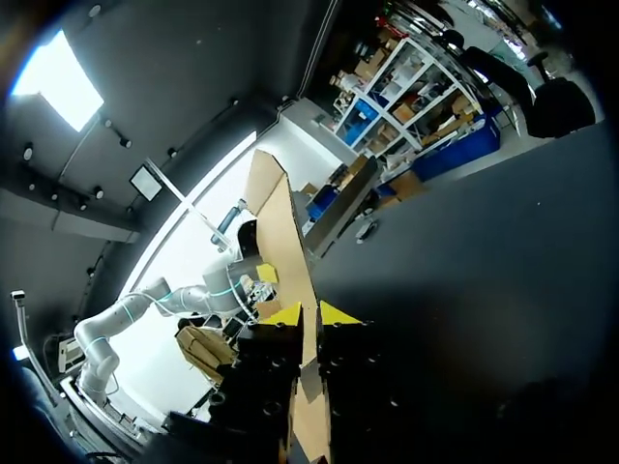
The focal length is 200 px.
### Let me know the depth of point (184,173). Give it in m. Leave out the unit.
3.04

### I'd like to know which is nearer the camera: point (177,228) or point (437,345).
point (437,345)

### Looking at this photo, what's the depth of point (343,150) (m)? Leave out the unit.
3.58

### Give the depth of point (152,174) relative to the camera. Give it in m. Leave out the unit.
1.26

### Could you check if point (172,145) is closer to the camera than 1 m?
nope

### What's the distance to point (453,210) from the camera position (m)? Leave out the unit.
0.32

